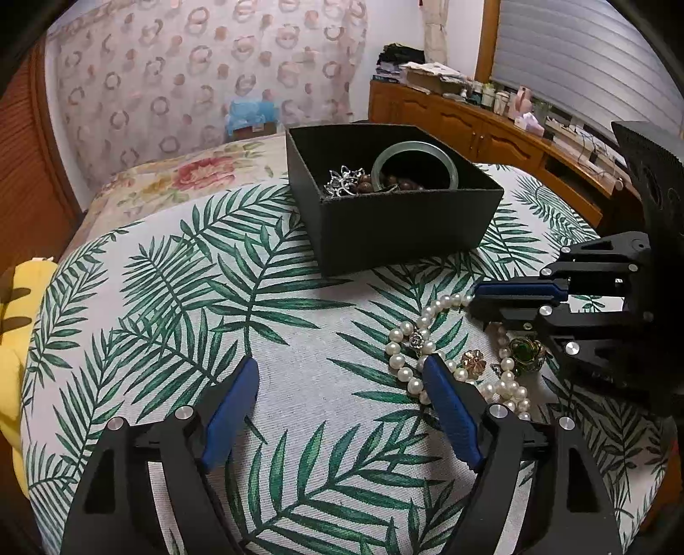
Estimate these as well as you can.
estimated depth of the wooden sideboard near <492, 124> - 101 cm
lens-to-black box near <406, 222> distance - 14 cm
the floral cover near <193, 171> depth value - 88 cm
the point at <270, 338> distance from viewpoint - 13 cm
measured distance the black box near <406, 222> to the point at <172, 173> - 114 cm
depth to the green-stone brooch near <524, 348> - 13 cm
nearer of the round table near <214, 299> and the point at <172, 173> - The round table near <214, 299>
